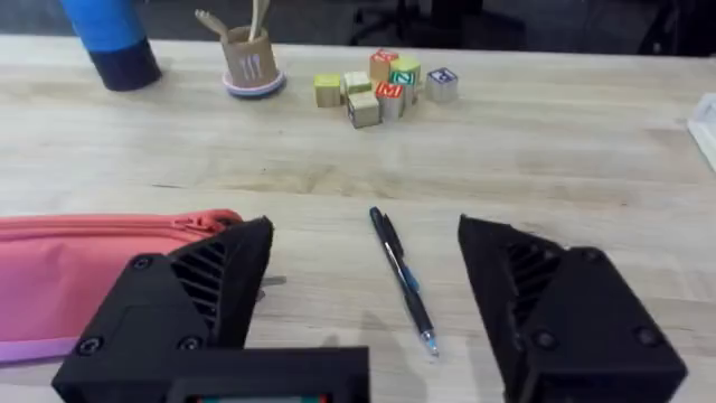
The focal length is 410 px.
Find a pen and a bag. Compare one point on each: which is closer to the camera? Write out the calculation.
Pen: at (399, 274), depth: about 33.7 cm
Bag: at (77, 269), depth: about 26.2 cm
Depths: 26.2 < 33.7
Closer to the camera: bag
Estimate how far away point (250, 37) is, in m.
0.516
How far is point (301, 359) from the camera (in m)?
0.097
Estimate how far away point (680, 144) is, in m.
0.456
